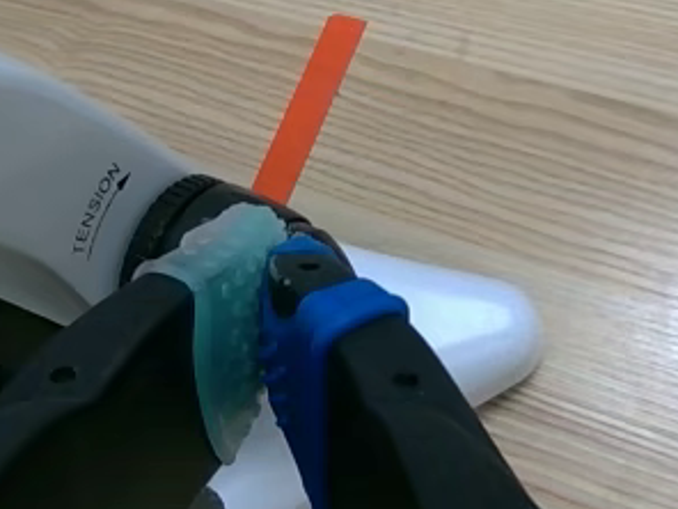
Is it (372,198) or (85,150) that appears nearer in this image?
(85,150)

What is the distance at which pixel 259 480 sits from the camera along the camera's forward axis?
0.317 m

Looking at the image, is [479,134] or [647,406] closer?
[647,406]

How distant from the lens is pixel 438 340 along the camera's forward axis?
320mm

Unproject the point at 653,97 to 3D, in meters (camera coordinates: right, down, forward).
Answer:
(0.135, -0.067, 0.382)

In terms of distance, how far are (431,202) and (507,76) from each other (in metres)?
0.068

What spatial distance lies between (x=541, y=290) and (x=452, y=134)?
82 millimetres

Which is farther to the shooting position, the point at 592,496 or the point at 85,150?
the point at 592,496

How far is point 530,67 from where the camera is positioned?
0.402 m

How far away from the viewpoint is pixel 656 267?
14.14 inches

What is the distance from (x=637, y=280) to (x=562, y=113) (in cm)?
8.2

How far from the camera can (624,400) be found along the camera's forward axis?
0.347 metres

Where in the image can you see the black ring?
(191, 198)

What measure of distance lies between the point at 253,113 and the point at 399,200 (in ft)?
0.286

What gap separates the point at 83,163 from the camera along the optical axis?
0.223 m

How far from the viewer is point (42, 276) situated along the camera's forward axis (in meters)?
0.225

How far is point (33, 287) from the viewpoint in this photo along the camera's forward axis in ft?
0.742

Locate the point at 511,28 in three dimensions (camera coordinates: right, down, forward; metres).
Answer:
(0.079, -0.104, 0.410)
